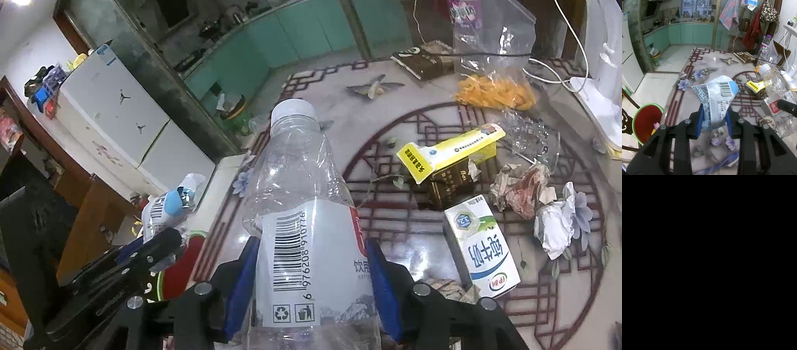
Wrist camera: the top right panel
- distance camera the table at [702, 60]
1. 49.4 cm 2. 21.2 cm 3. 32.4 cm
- 1.
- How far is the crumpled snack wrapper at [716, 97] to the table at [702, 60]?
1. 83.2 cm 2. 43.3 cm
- 2.
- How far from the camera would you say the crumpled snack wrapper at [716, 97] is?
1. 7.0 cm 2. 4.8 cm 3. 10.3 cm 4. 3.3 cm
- 3.
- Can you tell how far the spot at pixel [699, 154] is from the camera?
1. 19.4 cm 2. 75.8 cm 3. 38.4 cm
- 1.
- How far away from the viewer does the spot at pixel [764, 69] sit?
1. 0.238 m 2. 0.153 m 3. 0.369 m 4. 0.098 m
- 2.
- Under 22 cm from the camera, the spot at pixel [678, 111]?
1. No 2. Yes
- 1.
